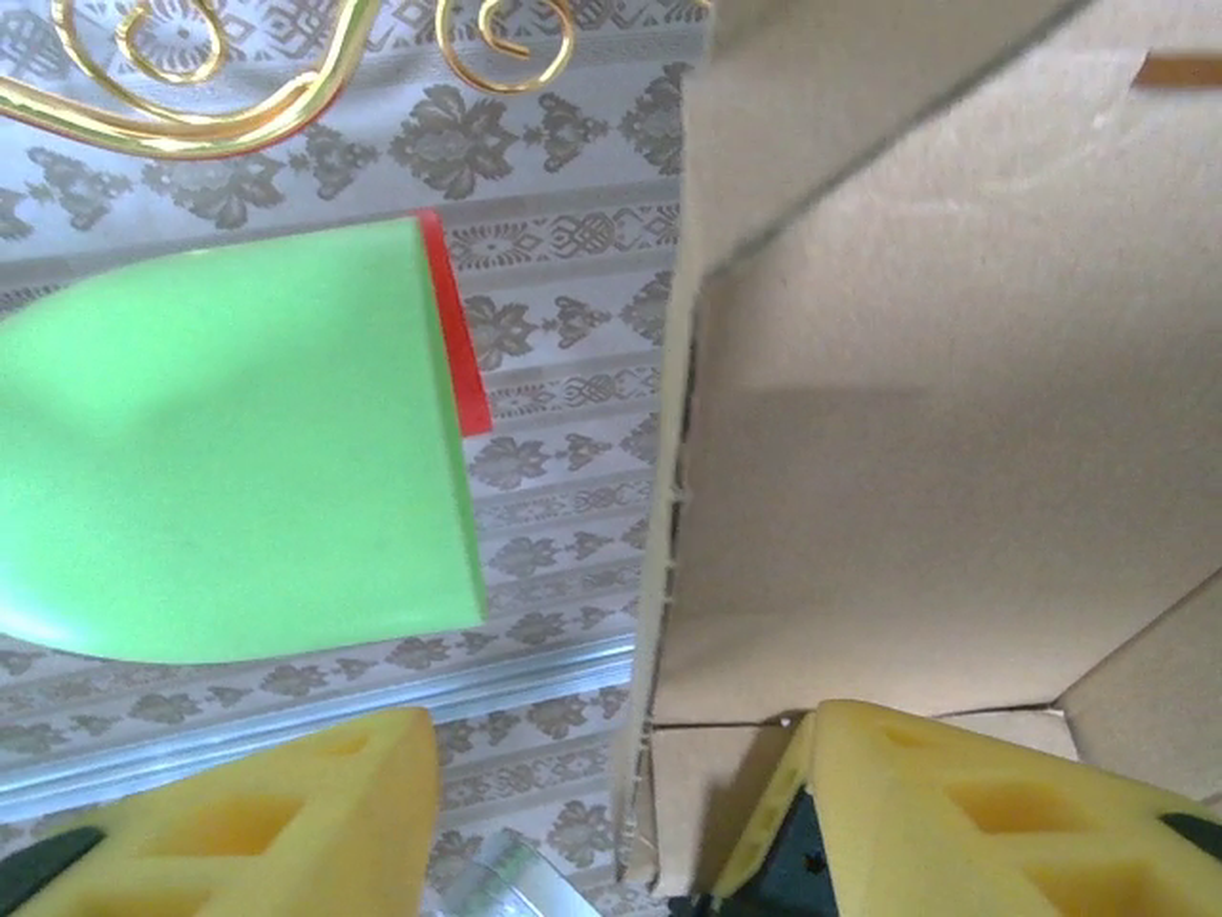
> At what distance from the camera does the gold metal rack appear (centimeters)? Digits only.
19.0
